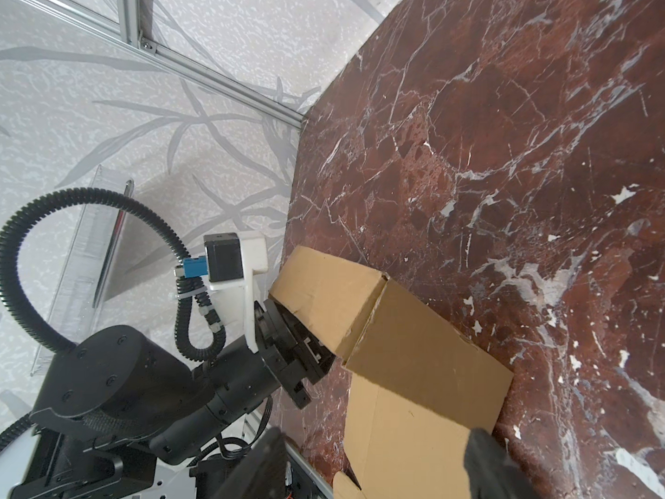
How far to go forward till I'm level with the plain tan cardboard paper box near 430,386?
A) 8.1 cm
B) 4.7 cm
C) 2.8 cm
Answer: A)
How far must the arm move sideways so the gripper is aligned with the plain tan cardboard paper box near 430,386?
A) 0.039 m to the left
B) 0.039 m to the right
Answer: B)
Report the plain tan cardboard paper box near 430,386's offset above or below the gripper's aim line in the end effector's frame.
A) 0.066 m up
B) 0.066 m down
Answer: B)
